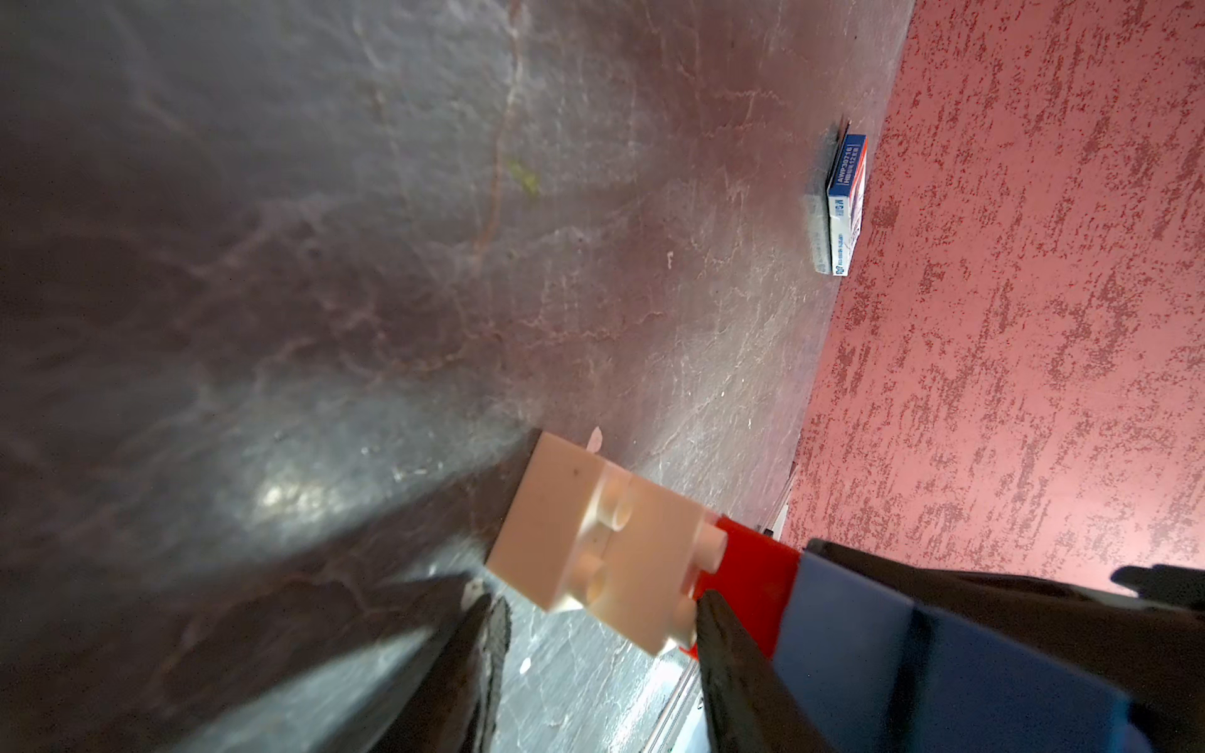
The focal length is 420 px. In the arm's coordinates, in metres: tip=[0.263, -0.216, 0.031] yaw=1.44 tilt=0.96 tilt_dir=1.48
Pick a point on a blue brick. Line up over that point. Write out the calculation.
Blue brick: at (881, 652)
Spot straight below the gripper: (599, 614)
Offset right in the picture ≈ 0.014 m
Offset up in the picture ≈ 0.013 m (as if seen from straight overhead; perspective puts the point's pixel below the landing spot)
Picture right, in the arm's axes = (cos(yaw), sin(yaw)) = (cos(1.44), sin(1.44)) = (0.130, 0.991)
Picture up, in the arm's axes = (-sin(yaw), cos(yaw)) = (-0.991, 0.130)
Move = offset right × picture right + offset up × picture up = 0.014 × (0.130, 0.991) + 0.013 × (-0.991, 0.130) = (-0.011, 0.016) m
New position = tip + move = (0.263, -0.216) + (-0.011, 0.016) = (0.252, -0.200) m
Length of the move = √((-0.011)² + 0.016²) = 0.019 m
Lined up to begin with (within 0.02 m)? 0.019 < 0.02, so yes
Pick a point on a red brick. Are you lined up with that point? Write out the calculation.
Red brick: at (750, 585)
Spot straight below the gripper: (599, 614)
Offset right in the picture ≈ 0.019 m
Offset up in the picture ≈ 0.009 m
Picture right, in the arm's axes = (cos(yaw), sin(yaw)) = (cos(1.44), sin(1.44)) = (0.130, 0.991)
Picture up, in the arm's axes = (-sin(yaw), cos(yaw)) = (-0.991, 0.130)
Move = offset right × picture right + offset up × picture up = 0.019 × (0.130, 0.991) + 0.009 × (-0.991, 0.130) = (-0.006, 0.020) m
New position = tip + move = (0.263, -0.216) + (-0.006, 0.020) = (0.257, -0.196) m
Length of the move = √((-0.006)² + 0.020²) = 0.021 m
Lined up (within 0.02 m)? 0.021 ≥ 0.02, so no
